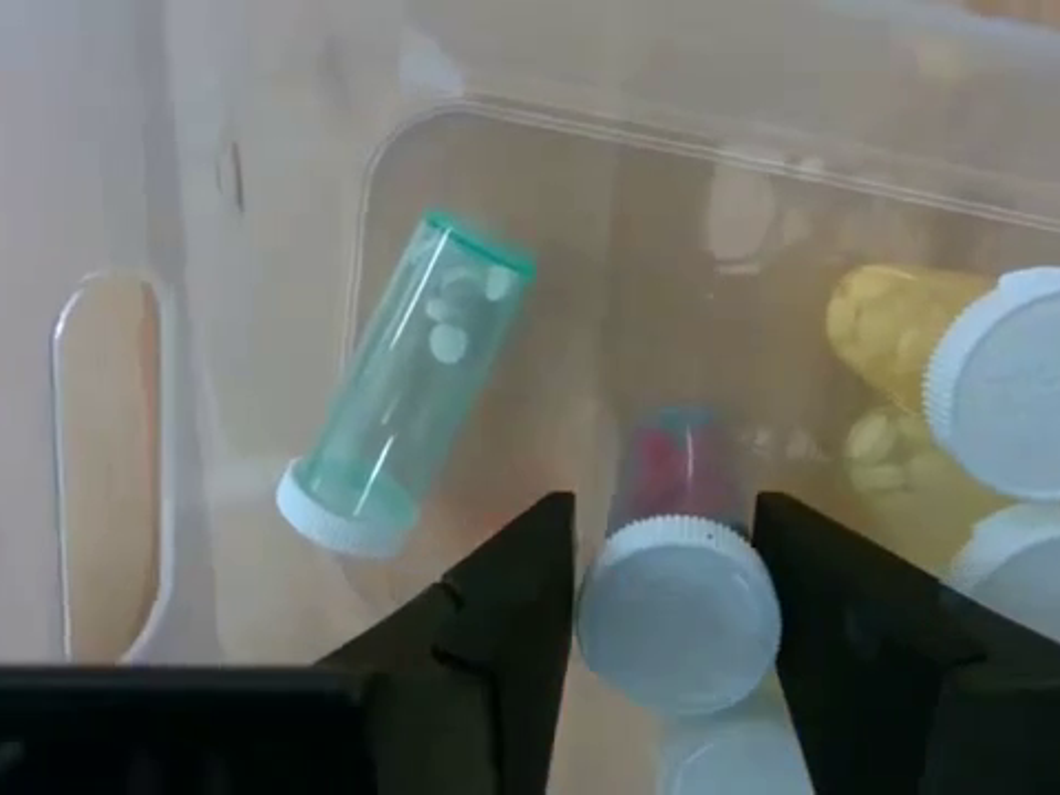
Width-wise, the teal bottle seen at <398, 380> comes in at 2.5 cm.
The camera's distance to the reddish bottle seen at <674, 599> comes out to 8.8 cm.
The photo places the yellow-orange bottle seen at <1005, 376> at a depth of 8.1 cm.
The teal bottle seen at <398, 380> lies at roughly 13.5 cm from the camera.
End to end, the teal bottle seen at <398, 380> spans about 6.3 cm.
